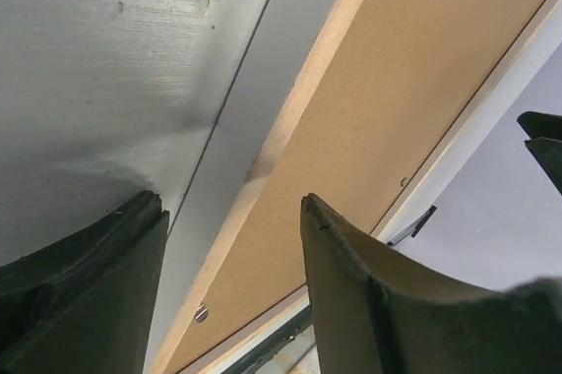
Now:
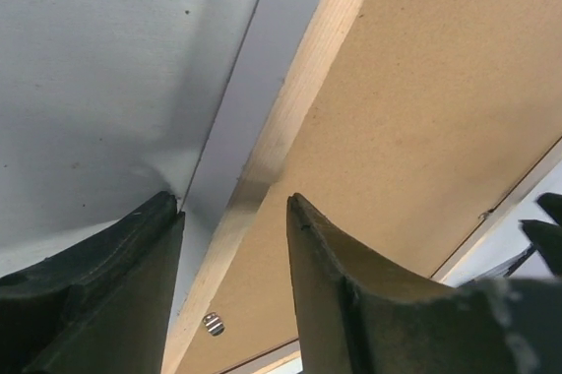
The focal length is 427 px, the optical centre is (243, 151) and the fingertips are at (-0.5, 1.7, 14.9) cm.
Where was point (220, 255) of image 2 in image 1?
[222, 246]
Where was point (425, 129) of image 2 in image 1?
[374, 114]
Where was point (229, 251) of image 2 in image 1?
[228, 243]
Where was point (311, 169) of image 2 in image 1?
[291, 158]
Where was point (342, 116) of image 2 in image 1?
[317, 110]
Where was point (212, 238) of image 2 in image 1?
[218, 231]
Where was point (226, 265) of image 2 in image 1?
[224, 255]
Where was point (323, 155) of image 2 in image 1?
[297, 142]
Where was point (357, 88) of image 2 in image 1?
[332, 84]
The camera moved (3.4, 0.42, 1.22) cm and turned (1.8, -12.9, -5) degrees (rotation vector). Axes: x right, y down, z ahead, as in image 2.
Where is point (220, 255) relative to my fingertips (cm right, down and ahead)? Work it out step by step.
In image 1: (222, 246)
Lens distortion: small
Corrected for the turn = (222, 246) rotated by (-1.8, 12.9, 5) degrees = (310, 263)
Disparity in x = 310 − 220 = 90 px
Pixels from centre = 310 − 243 = 67 px
Depth = (focal length × move right − pixels from centre × move ahead) / disparity = (427 × 3.4 − 67 × 1.22) / 90 = (1451.8 − 81.74) / 90 = 1370.06 / 90 = 15.2 cm
Right of the camera = (x − centre x) × depth / focal length = (220 − 243) × 15.2 / 427 = -0.8 cm
Down from the camera = (y − centre y) × depth / focal length = (255 − 151) × 15.2 / 427 = 3.7 cm
Offset = (right, down, depth) − fingertips = (-0.8, 3.7, 15.2) − (-0.5, 1.7, 14.9) = (-0.3, 2.0, 0.3) cm
Is that point where the fingertips would close? maybe
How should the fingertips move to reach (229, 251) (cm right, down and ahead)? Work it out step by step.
In image 1: (228, 243)
Lens distortion: small
Corrected for the turn = (228, 243) rotated by (-1.8, 12.9, 5) degrees = (316, 261)
Disparity in x = 316 − 229 = 87 px
Pixels from centre = 316 − 243 = 73 px
Depth = (focal length × move right − pixels from centre × move ahead) / disparity = (427 × 3.4 − 73 × 1.22) / 87 = (1451.8 − 89.06) / 87 = 1362.74 / 87 = 15.7 cm
Right of the camera = (x − centre x) × depth / focal length = (229 − 243) × 15.7 / 427 = -0.5 cm
Down from the camera = (y − centre y) × depth / focal length = (251 − 151) × 15.7 / 427 = 3.7 cm
Offset = (right, down, depth) − fingertips = (-0.5, 3.7, 15.7) − (-0.5, 1.7, 14.9) = (0.0, 2.0, 0.8) cm
Is that point where the fingertips would close? maybe
